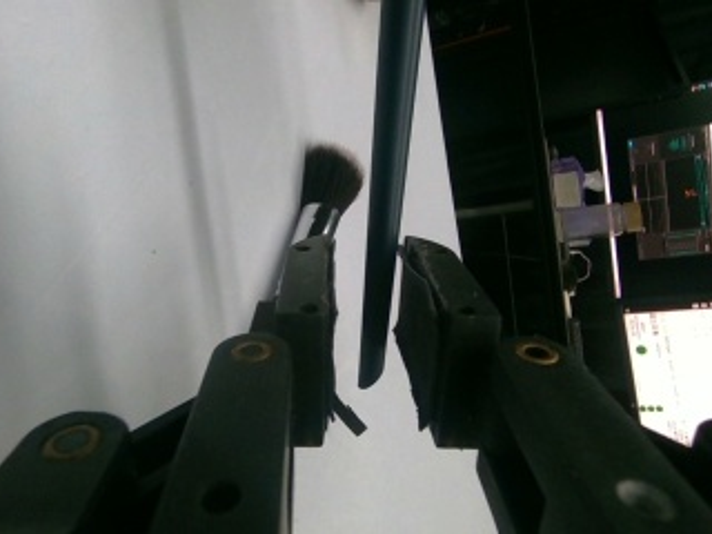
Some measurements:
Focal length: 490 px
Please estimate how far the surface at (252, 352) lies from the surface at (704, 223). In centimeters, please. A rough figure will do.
About 188cm
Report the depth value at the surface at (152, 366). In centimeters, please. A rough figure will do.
About 12cm
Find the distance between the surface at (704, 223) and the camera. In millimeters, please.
About 1584mm
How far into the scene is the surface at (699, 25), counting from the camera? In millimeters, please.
About 1868mm
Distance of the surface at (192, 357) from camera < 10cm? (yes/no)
No
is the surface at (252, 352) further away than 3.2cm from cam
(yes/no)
Yes
